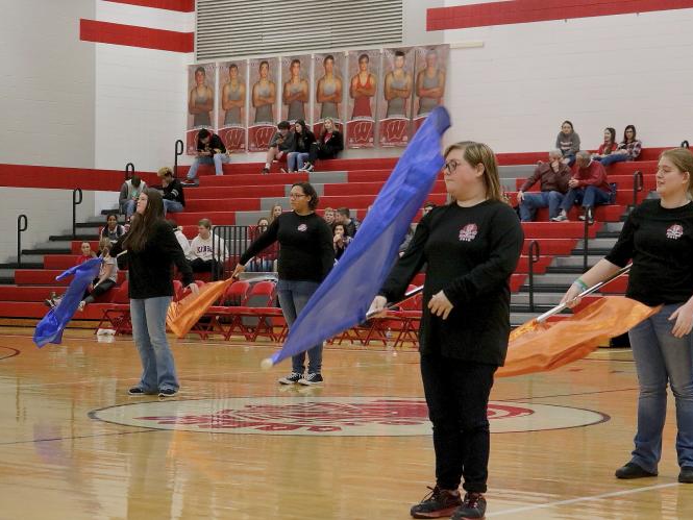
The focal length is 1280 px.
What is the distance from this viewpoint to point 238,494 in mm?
6168

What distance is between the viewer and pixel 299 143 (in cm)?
2540

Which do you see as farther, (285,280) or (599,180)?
(599,180)

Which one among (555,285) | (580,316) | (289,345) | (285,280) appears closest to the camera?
(289,345)

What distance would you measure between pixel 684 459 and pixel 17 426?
446cm

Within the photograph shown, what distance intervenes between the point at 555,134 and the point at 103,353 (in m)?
10.6

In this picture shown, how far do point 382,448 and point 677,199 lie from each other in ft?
7.64

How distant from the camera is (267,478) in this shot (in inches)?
260

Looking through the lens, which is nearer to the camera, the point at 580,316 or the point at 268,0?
the point at 580,316

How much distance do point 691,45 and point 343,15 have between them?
7.46m

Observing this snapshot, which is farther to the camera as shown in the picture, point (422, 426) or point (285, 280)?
point (285, 280)

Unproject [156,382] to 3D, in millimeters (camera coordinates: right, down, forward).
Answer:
(-1609, 1043, 10880)

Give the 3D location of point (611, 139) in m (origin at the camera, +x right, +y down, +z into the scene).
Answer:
(4.46, -2.04, 21.54)

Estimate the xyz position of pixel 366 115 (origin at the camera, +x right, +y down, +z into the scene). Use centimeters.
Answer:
(39, -287, 2536)

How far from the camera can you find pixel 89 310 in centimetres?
2153

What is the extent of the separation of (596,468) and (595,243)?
12686 millimetres

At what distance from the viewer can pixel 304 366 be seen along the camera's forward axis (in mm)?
12324

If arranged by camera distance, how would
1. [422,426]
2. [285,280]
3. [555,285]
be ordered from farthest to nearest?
[555,285] > [285,280] > [422,426]

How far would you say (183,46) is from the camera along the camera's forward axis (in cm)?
2811

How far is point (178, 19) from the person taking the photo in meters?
28.2

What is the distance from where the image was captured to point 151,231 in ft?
34.9

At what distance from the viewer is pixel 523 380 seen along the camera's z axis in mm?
12588

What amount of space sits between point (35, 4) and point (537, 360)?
823 inches
